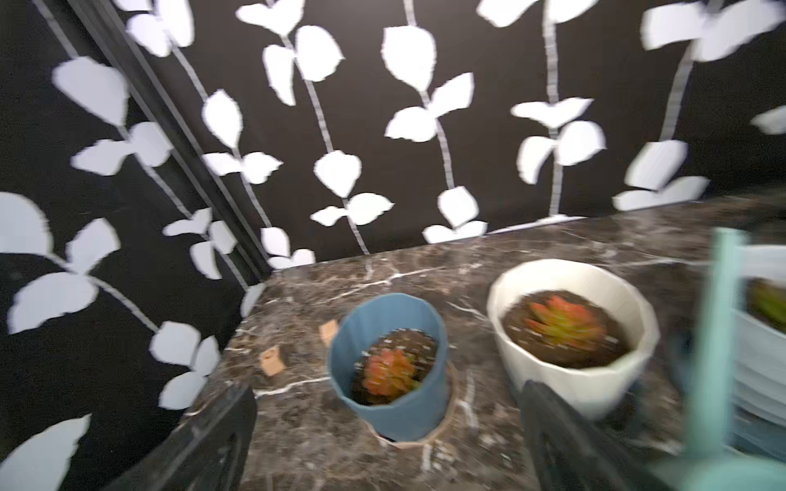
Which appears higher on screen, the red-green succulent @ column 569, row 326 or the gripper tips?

the red-green succulent @ column 569, row 326

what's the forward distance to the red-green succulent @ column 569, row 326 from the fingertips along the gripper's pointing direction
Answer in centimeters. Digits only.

15.5

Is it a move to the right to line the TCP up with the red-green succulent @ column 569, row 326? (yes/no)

yes

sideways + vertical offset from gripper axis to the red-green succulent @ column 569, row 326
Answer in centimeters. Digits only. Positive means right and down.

(19.1, 11.8)

